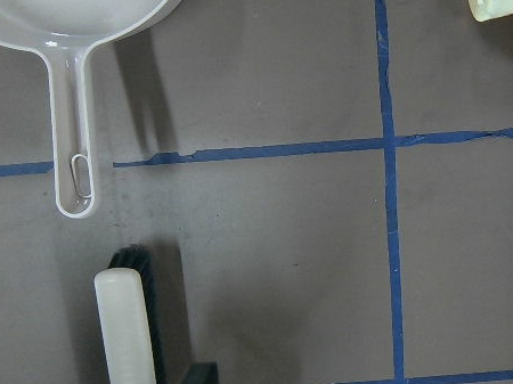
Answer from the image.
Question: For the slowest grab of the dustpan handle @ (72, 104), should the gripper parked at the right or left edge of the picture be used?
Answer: right

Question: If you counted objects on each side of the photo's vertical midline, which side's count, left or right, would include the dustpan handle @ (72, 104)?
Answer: left

